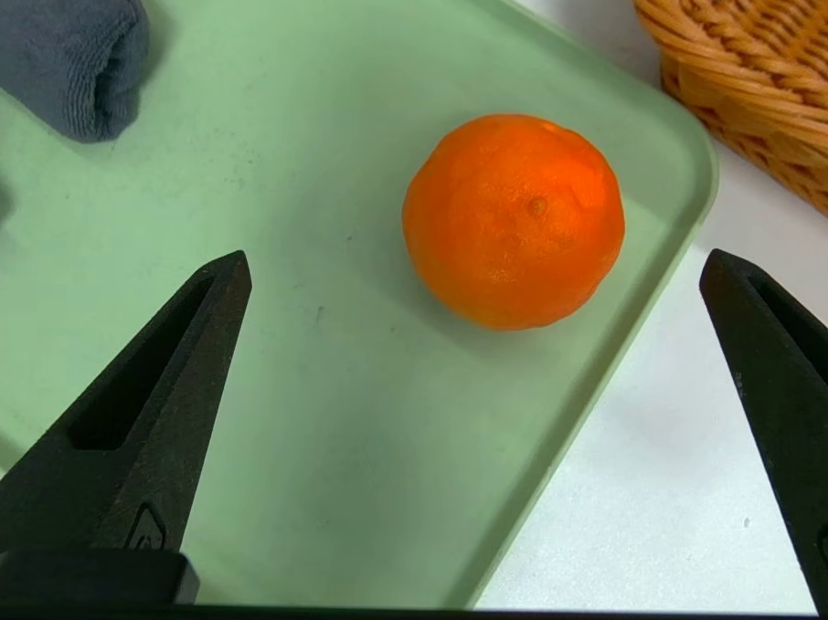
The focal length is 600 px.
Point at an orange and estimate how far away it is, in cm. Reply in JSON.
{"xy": [514, 222], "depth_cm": 17.1}
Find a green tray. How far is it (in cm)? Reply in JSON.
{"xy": [309, 436], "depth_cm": 23.1}
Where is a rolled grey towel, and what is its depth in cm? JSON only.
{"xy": [24, 36], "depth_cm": 19.8}
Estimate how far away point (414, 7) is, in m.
0.257
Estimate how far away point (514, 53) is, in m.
0.255
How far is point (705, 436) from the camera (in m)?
0.237
